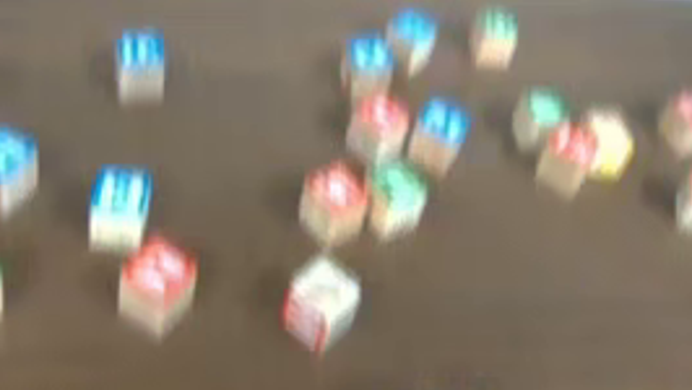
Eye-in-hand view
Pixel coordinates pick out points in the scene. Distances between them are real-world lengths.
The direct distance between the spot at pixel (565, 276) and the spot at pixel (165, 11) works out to 0.363 m.
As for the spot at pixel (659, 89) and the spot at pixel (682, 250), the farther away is the spot at pixel (659, 89).
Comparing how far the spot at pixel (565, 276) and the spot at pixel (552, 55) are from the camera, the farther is the spot at pixel (552, 55).
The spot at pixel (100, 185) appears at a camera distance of 0.488 m.
